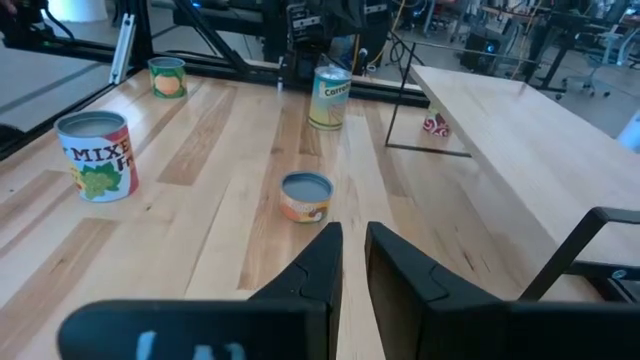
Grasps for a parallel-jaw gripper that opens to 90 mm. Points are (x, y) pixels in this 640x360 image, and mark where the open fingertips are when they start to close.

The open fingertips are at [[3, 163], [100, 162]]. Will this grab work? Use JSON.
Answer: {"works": false, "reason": "finger_hits_object"}

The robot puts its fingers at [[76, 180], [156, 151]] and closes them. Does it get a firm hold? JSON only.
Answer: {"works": false, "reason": "slips"}

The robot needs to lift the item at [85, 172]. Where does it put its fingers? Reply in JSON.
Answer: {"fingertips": [[51, 155], [141, 141]]}

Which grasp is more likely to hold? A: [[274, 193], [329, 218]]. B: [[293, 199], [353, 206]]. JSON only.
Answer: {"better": "A", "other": "finger_hits_object"}

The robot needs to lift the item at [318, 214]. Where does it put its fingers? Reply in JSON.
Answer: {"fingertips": [[274, 194], [335, 206]]}

